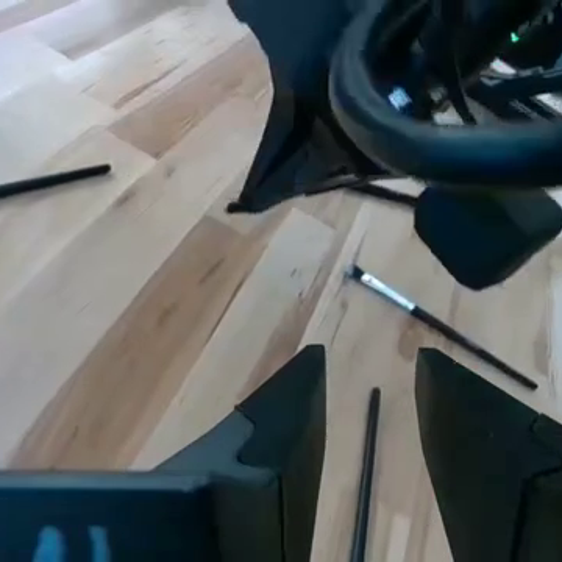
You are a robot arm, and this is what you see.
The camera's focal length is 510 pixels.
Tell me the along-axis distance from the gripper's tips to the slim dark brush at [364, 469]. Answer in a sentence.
The remaining forward travel before the fingers are even with the slim dark brush at [364, 469] is 0.113m.
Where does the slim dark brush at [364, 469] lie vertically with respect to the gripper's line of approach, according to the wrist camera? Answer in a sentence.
In tool coordinates, the vertical delta from the gripper's pointing axis to the slim dark brush at [364, 469] is 0.120m down.
